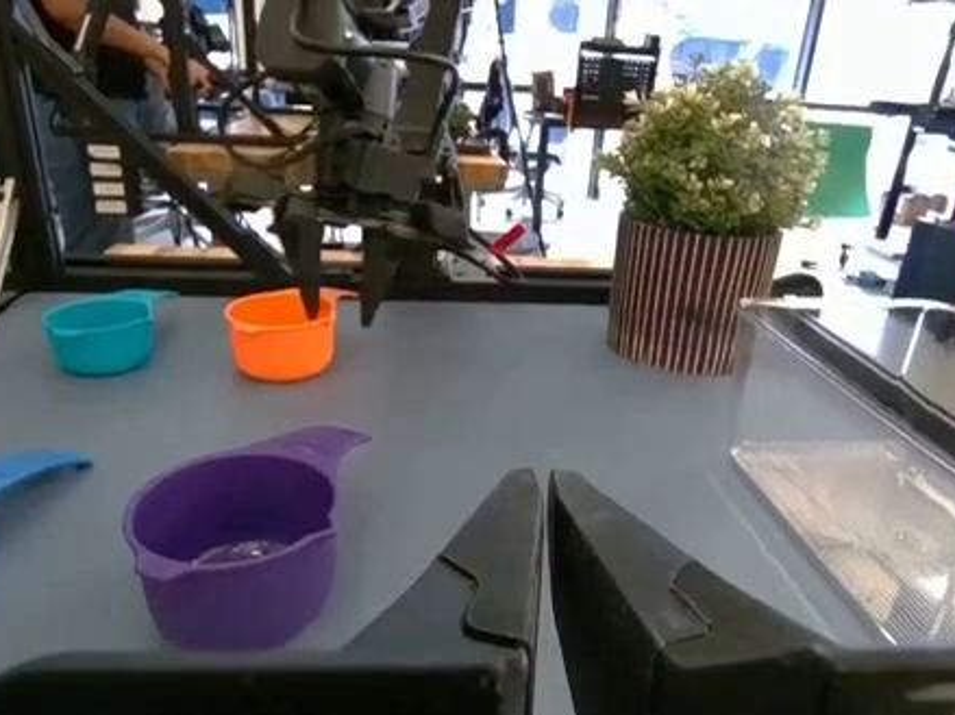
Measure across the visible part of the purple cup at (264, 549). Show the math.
Real size ≈ 8.4 cm
Edge pixels: (236, 450), (291, 640)
Size in pixels = √((291 − 236)² + (640 − 450)²) = 198 px
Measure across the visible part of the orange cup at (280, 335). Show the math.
Real size ≈ 7.0 cm
Edge pixels: (231, 335), (333, 335)
Size in pixels = 333 − 231 = 102 px
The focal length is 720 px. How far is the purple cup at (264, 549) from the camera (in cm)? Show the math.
Distance from the camera = focal length × real size ÷ size in pixels = 720 × 8.4 ÷ 198 = 30.5 cm
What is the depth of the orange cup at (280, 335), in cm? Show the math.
Distance from the camera = focal length × real size ÷ size in pixels = 720 × 7.0 ÷ 102 = 49.4 cm
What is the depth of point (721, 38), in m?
3.548
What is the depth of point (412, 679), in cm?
3.6
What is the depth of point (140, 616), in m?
0.294
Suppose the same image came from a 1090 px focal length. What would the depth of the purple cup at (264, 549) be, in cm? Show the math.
Distance from the camera = focal length × real size ÷ size in pixels = 1090 × 8.4 ÷ 198 = 46.2 cm
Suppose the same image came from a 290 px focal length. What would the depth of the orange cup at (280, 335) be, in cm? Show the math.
Distance from the camera = focal length × real size ÷ size in pixels = 290 × 7.0 ÷ 102 = 19.9 cm
